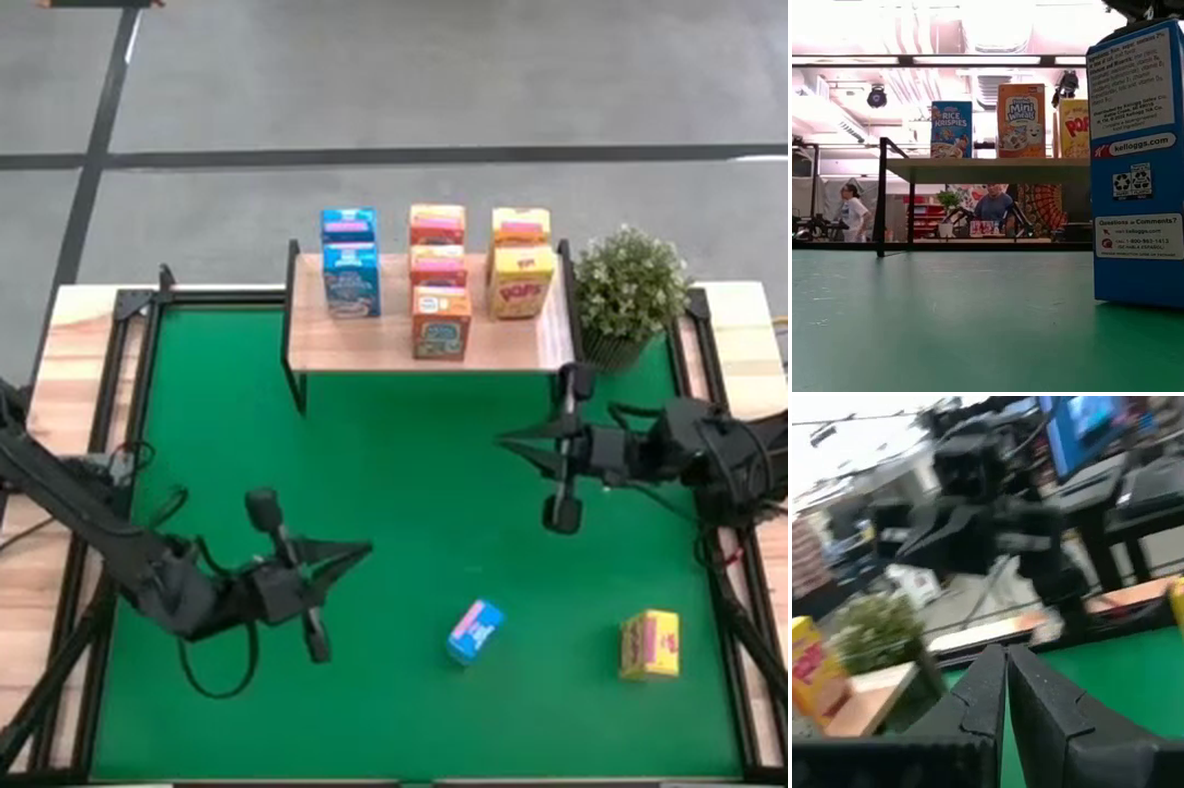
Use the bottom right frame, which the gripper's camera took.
**Question:** Along the viewing direction, how far away is the spot at <884, 560>?
**Answer:** Its depth is about 37.1 centimeters.

**Question:** Along the viewing direction, how far away is the spot at <948, 508>?
**Answer:** Its depth is about 32.1 centimeters.

**Question:** Along the viewing direction, how far away is the spot at <806, 649>?
**Answer:** Its depth is about 44.9 centimeters.

**Question:** Along the viewing direction, how far away is the spot at <1125, 495>?
**Answer:** Its depth is about 102.4 centimeters.

**Question:** Along the viewing direction, how far away is the spot at <947, 535>?
**Answer:** Its depth is about 29.1 centimeters.

